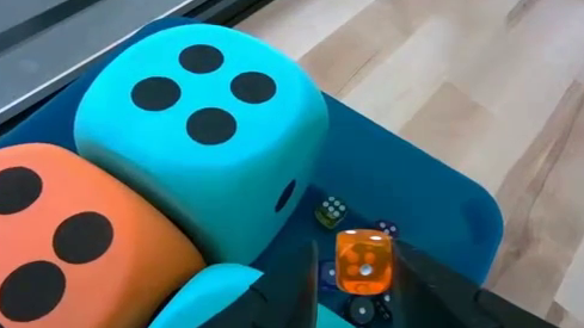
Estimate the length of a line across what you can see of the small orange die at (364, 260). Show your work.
True span: about 1.9 cm
Edges: (364, 229), (364, 295)
Span in pixels = 295 - 229 = 66 px
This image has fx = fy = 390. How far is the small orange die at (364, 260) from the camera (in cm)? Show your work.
Depth = focal length * true span / span in pixels = 390 * 1.9 / 66 = 11.2 cm
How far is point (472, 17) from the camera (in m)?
0.321
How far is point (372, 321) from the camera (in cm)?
19.3
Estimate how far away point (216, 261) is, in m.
0.153
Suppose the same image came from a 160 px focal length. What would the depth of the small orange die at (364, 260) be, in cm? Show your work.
Depth = focal length * true span / span in pixels = 160 * 1.9 / 66 = 4.6 cm
